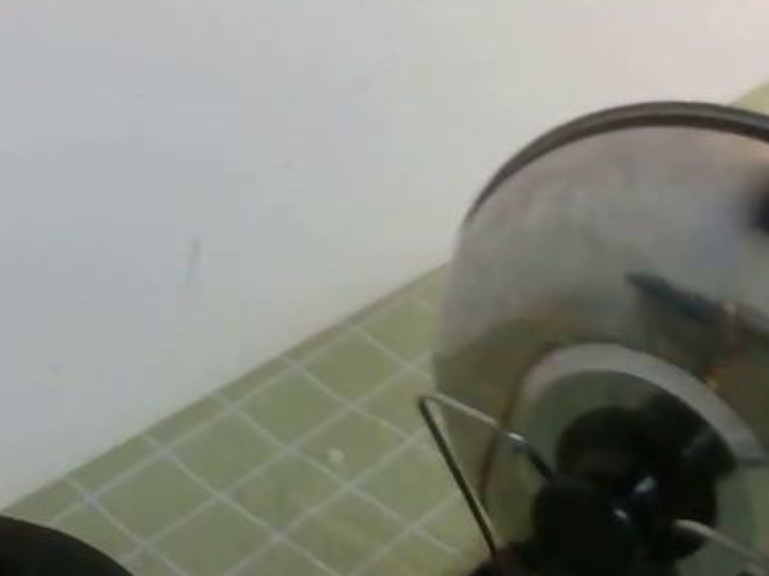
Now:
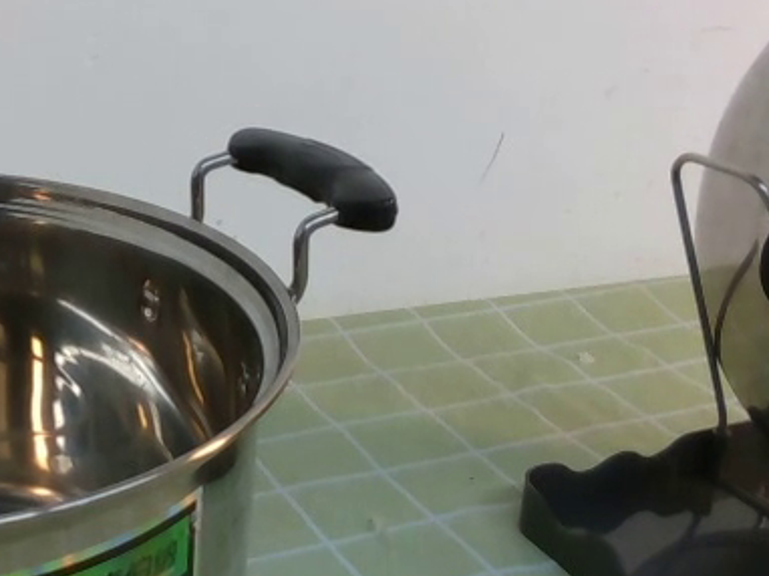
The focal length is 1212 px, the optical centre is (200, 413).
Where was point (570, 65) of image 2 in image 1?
[249, 158]
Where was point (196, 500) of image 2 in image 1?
out of view
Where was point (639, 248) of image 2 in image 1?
[348, 284]
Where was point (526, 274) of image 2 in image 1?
[249, 355]
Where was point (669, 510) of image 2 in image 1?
out of view
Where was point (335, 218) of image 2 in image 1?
out of view
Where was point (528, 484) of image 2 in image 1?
out of view
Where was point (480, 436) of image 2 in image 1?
out of view
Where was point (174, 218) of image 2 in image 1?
out of view
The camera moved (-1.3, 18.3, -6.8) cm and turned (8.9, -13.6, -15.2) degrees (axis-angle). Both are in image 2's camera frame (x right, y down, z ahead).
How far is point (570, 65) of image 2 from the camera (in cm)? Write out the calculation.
Same point in image 1: (249, 158)
Lens distortion: small
Corrected for the turn = (249, 158) rotated by (-8.9, 13.6, 15.2) degrees = (582, 403)
Disparity in y = 403 - 65 = 338 px
Pixels from centre = 403 - 413 = -10 px
Depth = (focal length · move down - pixels from centre · move ahead) / disparity = (1212 · 18.3 - (-10) · (-6.8)) / 338 = (22179.6 - 68) / 338 = 22111.6 / 338 = 65.4 cm
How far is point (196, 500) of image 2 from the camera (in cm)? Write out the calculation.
Same point in image 1: out of view, so can't triangulate
Depth ≈ 30.9 cm
